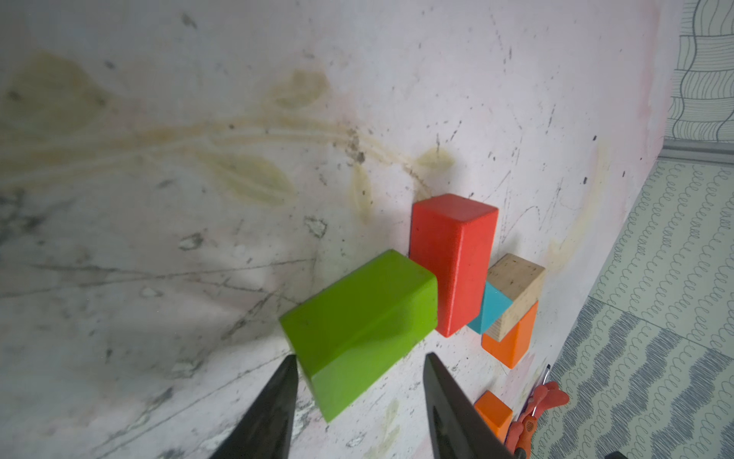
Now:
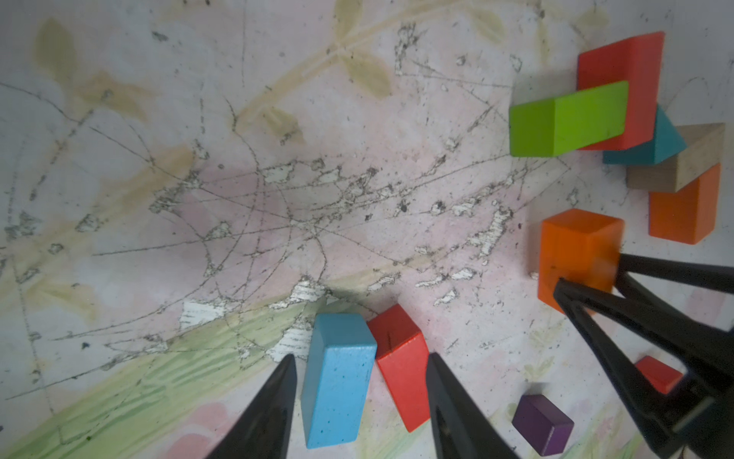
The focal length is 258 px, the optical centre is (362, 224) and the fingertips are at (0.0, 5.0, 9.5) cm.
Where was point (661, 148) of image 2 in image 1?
[486, 319]
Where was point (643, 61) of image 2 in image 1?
[471, 246]
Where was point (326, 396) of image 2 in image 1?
out of view
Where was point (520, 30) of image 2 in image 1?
[322, 181]
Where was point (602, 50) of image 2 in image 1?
[436, 211]
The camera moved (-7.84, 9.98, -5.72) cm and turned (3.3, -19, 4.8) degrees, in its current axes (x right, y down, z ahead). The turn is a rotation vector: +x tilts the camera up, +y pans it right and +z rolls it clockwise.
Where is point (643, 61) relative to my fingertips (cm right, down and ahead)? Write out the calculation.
Same point in image 1: (471, 246)
Lens distortion: small
Corrected for the turn = (471, 246) rotated by (-3.3, 19, -4.8) degrees = (597, 253)
Parallax in y = 253 - 61 = 192 px
Pixels from centre = 253 - 224 = 29 px
Depth = (focal length * move down - pixels from centre * move ahead) / parallax = (258 * 9.98 - 29 * (-5.72)) / 192 = (2574.84 - (-165.88)) / 192 = 2740.72 / 192 = 14.3 cm
Right of the camera ~ 15.6 cm
Down from the camera ~ -8.5 cm
Offset = (right, down, depth) - fingertips = (15.6, -8.5, 14.3) - (0.0, 5.0, 9.5) = (15.6, -13.5, 4.8) cm
Is that point where the fingertips would close? no
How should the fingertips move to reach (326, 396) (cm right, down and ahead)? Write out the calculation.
Same point in image 1: out of view, so can't triangulate
Depth ~ 13.0 cm
Right of the camera ~ -1.8 cm
Down from the camera ~ 8.1 cm
Offset = (right, down, depth) - fingertips = (-1.8, 8.1, 13.0) - (0.0, 5.0, 9.5) = (-1.8, 3.1, 3.5) cm
Is that point where the fingertips would close? no
